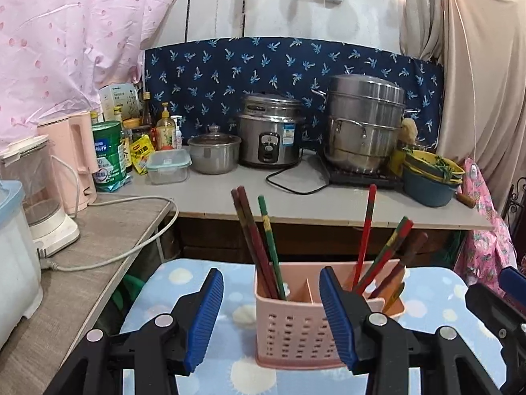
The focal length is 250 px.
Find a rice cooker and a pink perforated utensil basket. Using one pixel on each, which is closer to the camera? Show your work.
Rice cooker: pixel (270, 122), depth ~ 79.8 cm
Pink perforated utensil basket: pixel (294, 337), depth ~ 25.7 cm
Comparison: 25.7 < 79.8
Closer to the camera: pink perforated utensil basket
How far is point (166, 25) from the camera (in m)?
0.914
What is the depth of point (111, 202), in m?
0.545
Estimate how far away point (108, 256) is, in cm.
37.2
